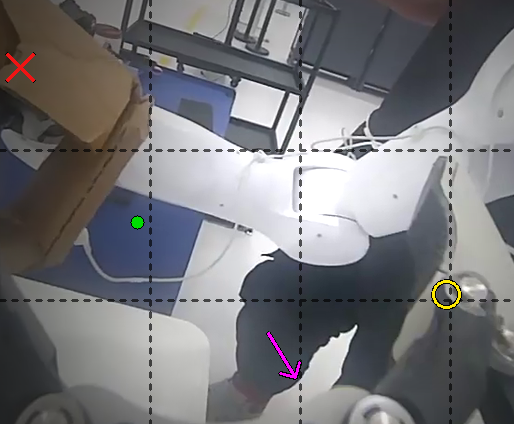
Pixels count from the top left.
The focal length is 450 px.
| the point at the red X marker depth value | 12.1 centimeters |
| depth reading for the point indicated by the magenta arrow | 116.4 centimeters |
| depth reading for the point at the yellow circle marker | 8.6 centimeters |
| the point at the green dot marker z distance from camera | 82.5 centimeters |
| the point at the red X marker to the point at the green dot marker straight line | 72.2 centimeters |
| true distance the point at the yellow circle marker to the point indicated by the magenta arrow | 114.6 centimeters |
